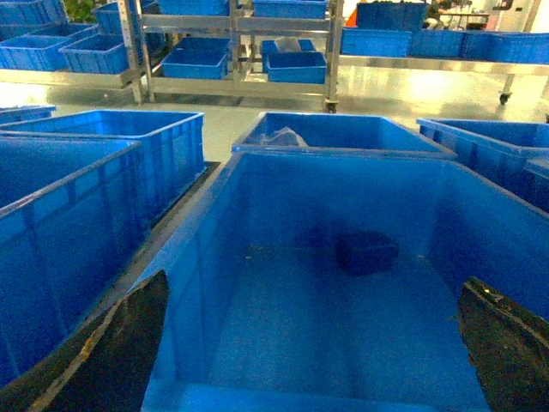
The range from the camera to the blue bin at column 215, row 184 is 0.362 m.
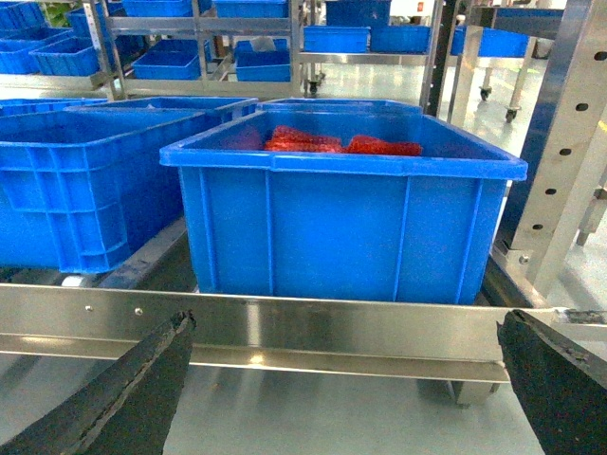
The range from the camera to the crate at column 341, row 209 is 0.379 m.
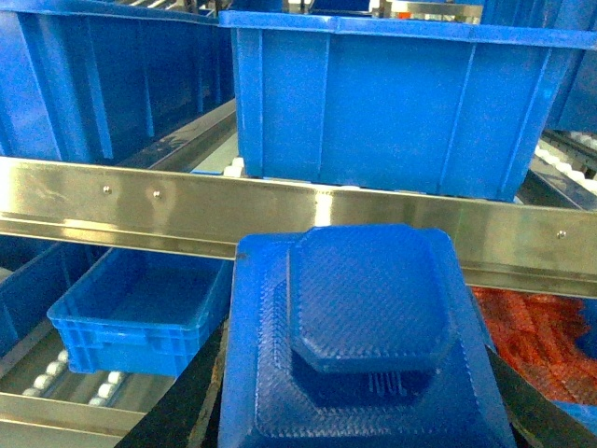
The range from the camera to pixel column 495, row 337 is 0.838 m.
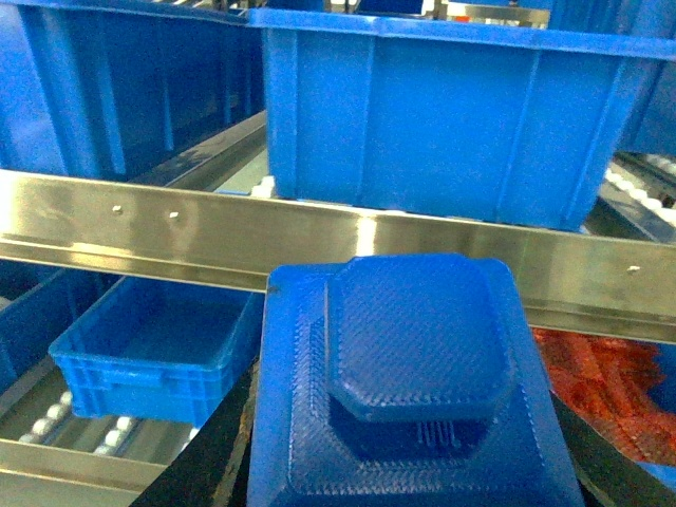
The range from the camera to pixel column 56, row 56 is 0.356 m.
